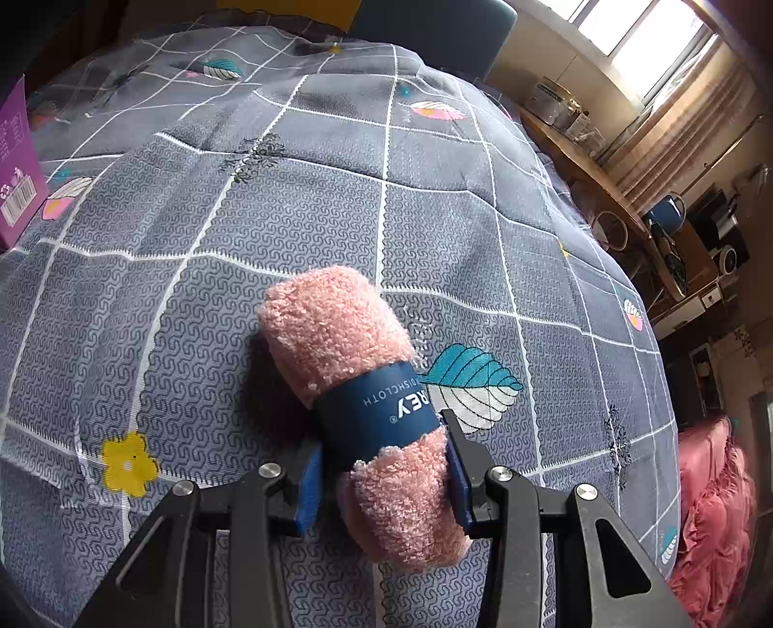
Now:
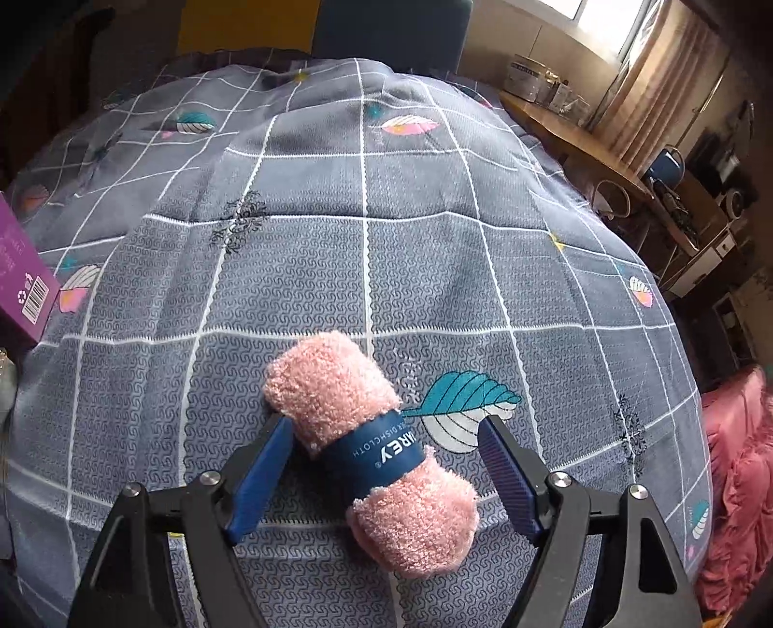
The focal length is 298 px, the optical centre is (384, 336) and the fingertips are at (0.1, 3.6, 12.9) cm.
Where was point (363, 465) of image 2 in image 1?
[374, 418]
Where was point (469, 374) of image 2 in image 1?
[475, 350]
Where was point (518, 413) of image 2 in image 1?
[519, 401]
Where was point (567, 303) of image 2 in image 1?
[569, 305]
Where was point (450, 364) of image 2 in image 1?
[459, 336]
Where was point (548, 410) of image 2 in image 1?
[547, 404]
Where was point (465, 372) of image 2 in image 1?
[471, 347]
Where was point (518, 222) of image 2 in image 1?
[529, 221]
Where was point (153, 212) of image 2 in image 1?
[166, 132]
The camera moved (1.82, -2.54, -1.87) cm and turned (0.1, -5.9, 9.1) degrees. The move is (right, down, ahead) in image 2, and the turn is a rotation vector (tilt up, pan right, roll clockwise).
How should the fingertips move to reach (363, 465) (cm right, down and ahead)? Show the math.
Match in image 1: (374, 418)
Lens distortion: small
Without the rotation = (374, 418) rotated by (-0.1, 5.9, -9.1) degrees = (418, 417)
Disparity in x = 418 - 363 = 55 px
Pixels from centre = 418 - 384 = 34 px
Depth = (focal length * move right - pixels from centre * move ahead) / disparity = (298 * 1.82 - 34 * (-1.87)) / 55 = (542.36 - (-63.58)) / 55 = 605.94 / 55 = 11.0 cm
Right of the camera ≈ -0.8 cm
Down from the camera ≈ 5.1 cm
Offset = (right, down, depth) - fingertips = (-0.8, 5.1, 11.0) - (0.1, 3.6, 12.9) = (-0.9, 1.5, -1.9) cm
Would closing now pinch that exact spot? yes
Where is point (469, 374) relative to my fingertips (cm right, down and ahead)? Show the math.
Match in image 1: (475, 350)
Lens distortion: small
Without the rotation = (475, 350) rotated by (-0.1, 5.9, -9.1) degrees = (511, 333)
Disparity in x = 511 - 469 = 42 px
Pixels from centre = 511 - 384 = 127 px
Depth = (focal length * move right - pixels from centre * move ahead) / disparity = (298 * 1.82 - 127 * (-1.87)) / 42 = (542.36 - (-237.49)) / 42 = 779.85 / 42 = 18.6 cm
Right of the camera = (x - centre x) * depth / focal length = (469 - 384) * 18.6 / 298 = 5.3 cm
Down from the camera = (y - centre y) * depth / focal length = (374 - 336) * 18.6 / 298 = 2.4 cm
Offset = (right, down, depth) - fingertips = (5.3, 2.4, 18.6) - (0.1, 3.6, 12.9) = (5.2, -1.2, 5.7) cm
Would closing now pinch that exact spot? no
